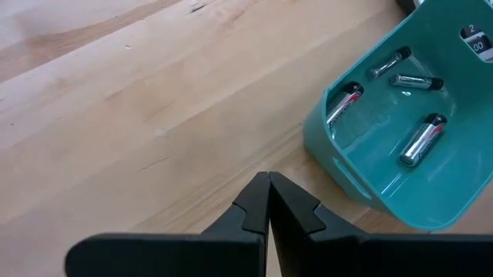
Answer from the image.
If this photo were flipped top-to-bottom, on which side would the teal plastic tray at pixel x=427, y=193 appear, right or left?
right
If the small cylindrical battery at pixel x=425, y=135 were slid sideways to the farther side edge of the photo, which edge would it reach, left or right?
left
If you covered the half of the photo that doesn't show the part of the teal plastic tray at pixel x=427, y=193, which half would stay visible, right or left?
right
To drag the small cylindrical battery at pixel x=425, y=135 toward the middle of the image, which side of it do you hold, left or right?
left
